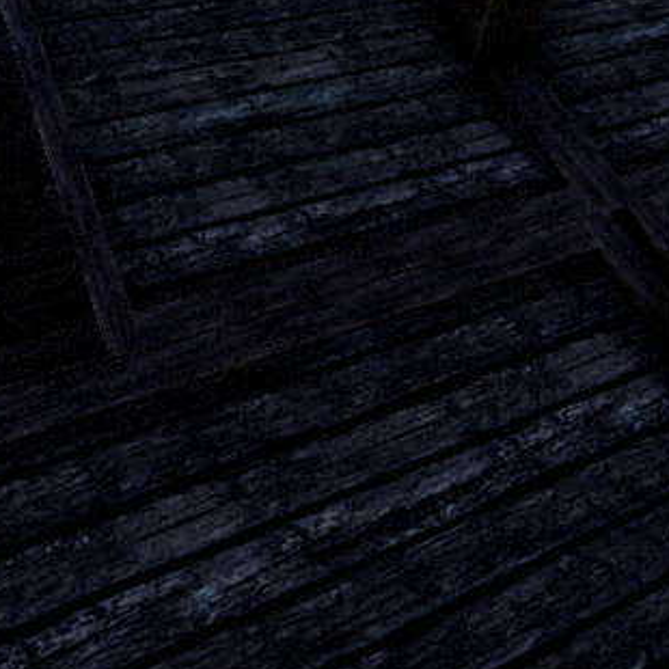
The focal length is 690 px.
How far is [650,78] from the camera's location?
356 centimetres

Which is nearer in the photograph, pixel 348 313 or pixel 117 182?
pixel 348 313

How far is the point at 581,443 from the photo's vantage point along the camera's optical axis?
2.47m

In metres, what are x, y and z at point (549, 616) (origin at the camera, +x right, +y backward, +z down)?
(0.69, -2.17, 0.89)

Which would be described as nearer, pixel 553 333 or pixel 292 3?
pixel 553 333

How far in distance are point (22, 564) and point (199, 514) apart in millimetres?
516

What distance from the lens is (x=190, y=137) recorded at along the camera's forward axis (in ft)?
9.96

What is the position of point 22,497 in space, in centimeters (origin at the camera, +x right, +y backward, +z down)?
(-95, -223, 50)

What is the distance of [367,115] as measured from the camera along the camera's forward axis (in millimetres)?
3205

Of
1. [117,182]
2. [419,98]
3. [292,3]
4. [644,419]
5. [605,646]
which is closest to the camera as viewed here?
[605,646]

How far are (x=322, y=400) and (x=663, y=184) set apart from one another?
1954 millimetres

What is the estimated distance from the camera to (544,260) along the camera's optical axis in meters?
2.83

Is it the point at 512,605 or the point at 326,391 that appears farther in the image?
the point at 326,391

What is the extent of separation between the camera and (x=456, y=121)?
3.25m

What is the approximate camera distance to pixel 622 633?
2159 mm

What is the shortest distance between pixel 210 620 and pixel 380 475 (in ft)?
2.27

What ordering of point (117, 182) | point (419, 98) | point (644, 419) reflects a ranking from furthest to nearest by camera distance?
1. point (419, 98)
2. point (117, 182)
3. point (644, 419)

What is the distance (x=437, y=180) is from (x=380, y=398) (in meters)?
1.11

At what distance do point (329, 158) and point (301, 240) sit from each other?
475 mm

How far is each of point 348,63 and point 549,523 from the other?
233cm

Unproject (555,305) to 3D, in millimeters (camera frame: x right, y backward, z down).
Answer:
(915, -2765, -122)

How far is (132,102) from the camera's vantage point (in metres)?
3.10

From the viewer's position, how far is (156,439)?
2358 mm
